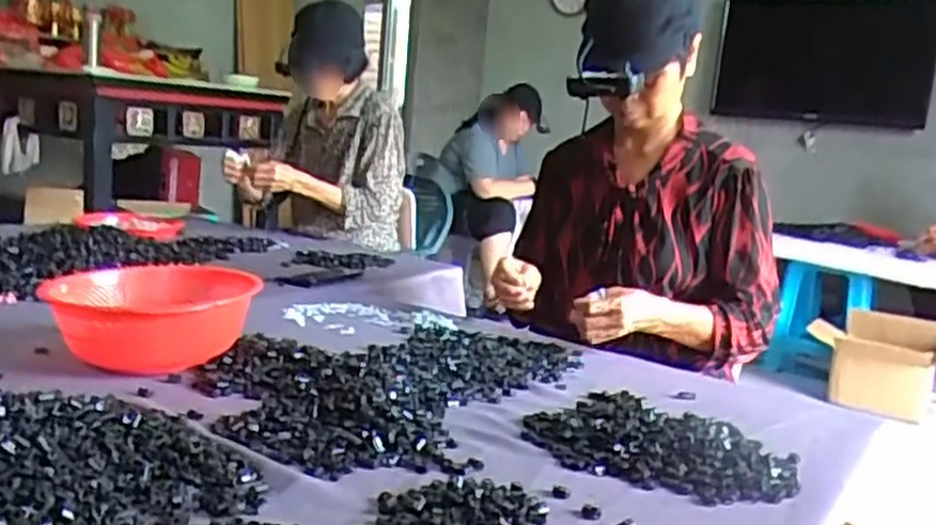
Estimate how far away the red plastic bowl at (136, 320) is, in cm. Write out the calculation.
Endpoints: (36, 290), (261, 290)
True size ~ 26.3 cm
Apparent size = 261 - 36 = 225 px
Focal length ~ 830 px
Depth = focal length * true size / apparent size = 830 * 26.3 / 225 = 97.0 cm
